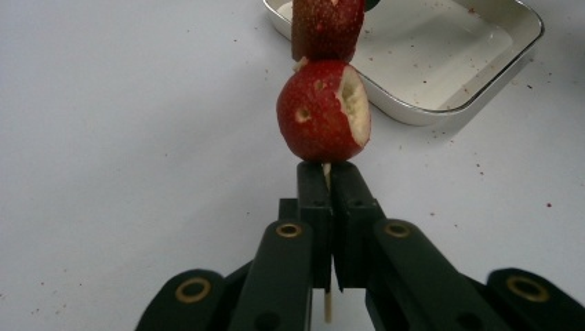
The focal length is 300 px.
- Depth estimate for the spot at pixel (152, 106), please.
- 161 mm
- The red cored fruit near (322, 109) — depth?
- 79 mm
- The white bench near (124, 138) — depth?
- 149 mm
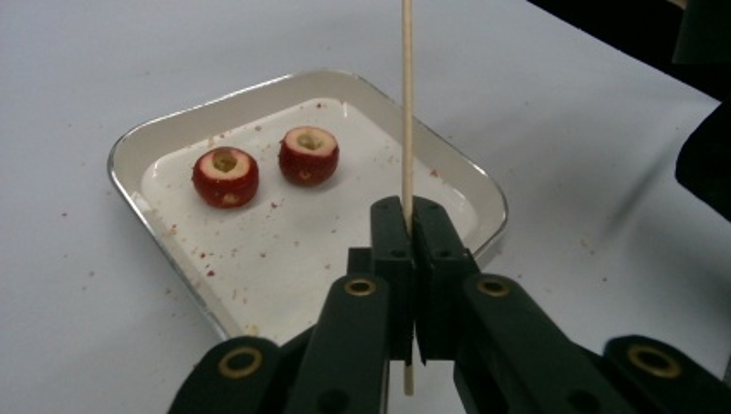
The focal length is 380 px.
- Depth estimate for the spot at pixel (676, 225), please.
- 235 mm
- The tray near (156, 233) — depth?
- 144 mm
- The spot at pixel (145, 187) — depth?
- 175 mm
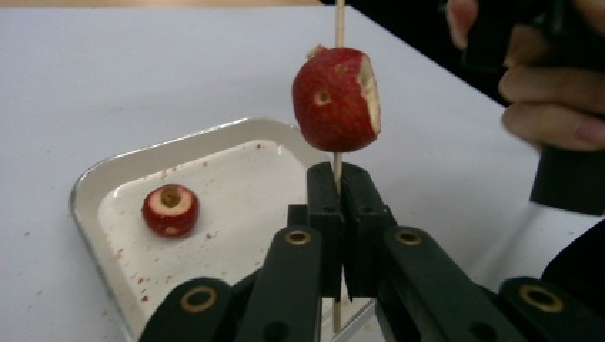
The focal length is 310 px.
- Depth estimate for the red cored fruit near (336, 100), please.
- 72 mm
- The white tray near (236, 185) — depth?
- 207 mm
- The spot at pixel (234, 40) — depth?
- 355 mm
